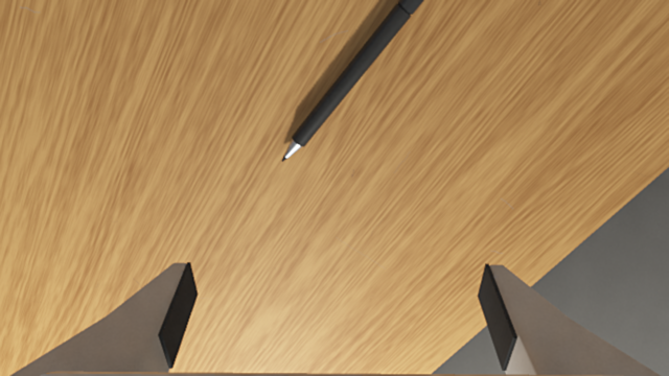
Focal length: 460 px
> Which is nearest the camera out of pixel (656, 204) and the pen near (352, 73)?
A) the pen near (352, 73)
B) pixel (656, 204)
A
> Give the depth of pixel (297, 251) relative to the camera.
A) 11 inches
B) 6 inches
A
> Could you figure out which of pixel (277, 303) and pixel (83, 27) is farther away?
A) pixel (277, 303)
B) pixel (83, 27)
A
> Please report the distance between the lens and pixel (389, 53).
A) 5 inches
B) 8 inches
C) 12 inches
B
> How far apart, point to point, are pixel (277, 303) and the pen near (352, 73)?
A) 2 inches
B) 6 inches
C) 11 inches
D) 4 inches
B
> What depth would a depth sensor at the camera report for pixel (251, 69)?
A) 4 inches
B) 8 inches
B
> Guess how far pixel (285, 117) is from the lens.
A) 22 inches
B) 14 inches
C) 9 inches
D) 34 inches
C
